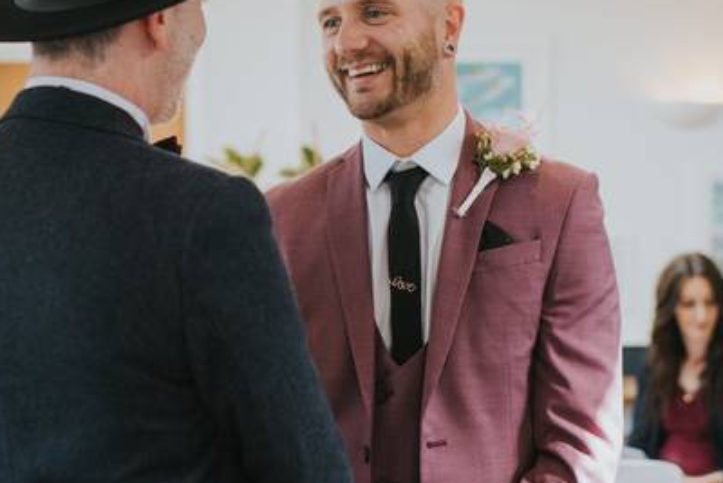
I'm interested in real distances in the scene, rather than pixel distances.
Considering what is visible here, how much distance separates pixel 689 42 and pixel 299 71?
2.30m

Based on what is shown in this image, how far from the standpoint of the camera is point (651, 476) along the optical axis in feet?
13.5

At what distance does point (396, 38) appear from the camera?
193 centimetres

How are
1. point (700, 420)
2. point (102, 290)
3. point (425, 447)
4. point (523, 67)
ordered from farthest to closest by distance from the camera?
point (523, 67) → point (700, 420) → point (425, 447) → point (102, 290)

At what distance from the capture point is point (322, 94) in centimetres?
900

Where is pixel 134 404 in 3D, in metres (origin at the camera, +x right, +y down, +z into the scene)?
(-0.20, 0.14, 1.36)

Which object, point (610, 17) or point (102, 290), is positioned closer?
point (102, 290)

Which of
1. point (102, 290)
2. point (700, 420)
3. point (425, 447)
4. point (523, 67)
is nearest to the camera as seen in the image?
point (102, 290)

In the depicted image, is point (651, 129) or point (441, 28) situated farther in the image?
point (651, 129)

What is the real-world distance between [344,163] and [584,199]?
1.04 feet

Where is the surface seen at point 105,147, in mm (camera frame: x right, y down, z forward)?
(-229, -84, 1398)

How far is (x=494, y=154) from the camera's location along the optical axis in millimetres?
1971

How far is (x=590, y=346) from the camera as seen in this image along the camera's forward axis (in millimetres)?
1962

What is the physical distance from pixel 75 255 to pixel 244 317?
16cm

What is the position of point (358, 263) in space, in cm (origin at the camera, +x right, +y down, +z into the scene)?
(0, 3, 198)

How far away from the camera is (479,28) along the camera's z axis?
9.19m

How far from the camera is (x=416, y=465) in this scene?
1913 mm

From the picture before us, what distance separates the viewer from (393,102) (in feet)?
6.40

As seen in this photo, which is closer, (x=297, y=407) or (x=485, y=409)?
(x=297, y=407)

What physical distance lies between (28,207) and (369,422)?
2.17ft

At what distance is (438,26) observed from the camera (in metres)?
1.96

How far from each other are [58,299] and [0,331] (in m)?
0.07

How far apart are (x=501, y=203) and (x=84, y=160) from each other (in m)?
0.71
